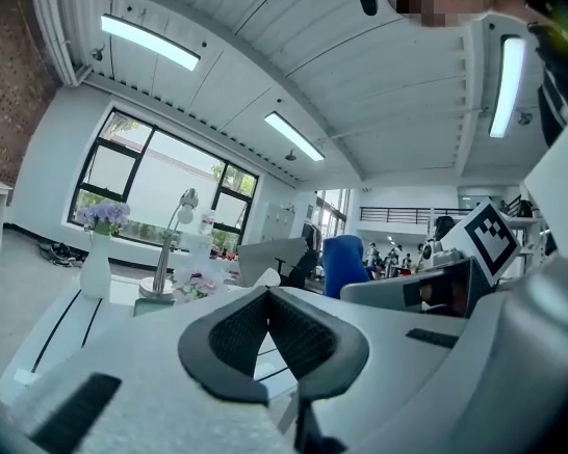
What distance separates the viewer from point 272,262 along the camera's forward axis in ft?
10.01

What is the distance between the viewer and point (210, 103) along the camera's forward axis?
1839mm

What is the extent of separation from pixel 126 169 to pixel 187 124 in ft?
4.63

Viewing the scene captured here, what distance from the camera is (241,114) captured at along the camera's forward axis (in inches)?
81.76

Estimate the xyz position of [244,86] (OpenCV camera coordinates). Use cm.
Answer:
(-46.5, -181.3, 151.8)

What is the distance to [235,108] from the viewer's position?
194.6 centimetres

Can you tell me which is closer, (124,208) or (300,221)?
(124,208)

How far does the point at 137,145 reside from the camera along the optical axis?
188.8 centimetres

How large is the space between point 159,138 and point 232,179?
1.79m

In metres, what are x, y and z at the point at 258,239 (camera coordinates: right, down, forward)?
(-0.535, 0.270, 3.290)

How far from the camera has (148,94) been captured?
4.935 feet

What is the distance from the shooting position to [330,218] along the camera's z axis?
520.6 centimetres

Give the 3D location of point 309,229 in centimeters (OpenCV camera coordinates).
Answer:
(74.5, 6.5, 459.3)

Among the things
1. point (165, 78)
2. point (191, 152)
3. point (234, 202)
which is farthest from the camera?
point (234, 202)

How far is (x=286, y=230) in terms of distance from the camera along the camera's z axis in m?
3.79

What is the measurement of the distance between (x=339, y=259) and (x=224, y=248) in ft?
11.87

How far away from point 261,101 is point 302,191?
2831 millimetres

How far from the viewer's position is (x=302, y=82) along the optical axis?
137.4 cm

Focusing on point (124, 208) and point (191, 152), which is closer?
point (124, 208)

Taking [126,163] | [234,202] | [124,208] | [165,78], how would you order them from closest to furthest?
1. [124,208]
2. [165,78]
3. [126,163]
4. [234,202]

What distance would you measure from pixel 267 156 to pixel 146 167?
2.56 m

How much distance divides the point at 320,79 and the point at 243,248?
2.75m

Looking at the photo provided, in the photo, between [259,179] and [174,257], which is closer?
[174,257]
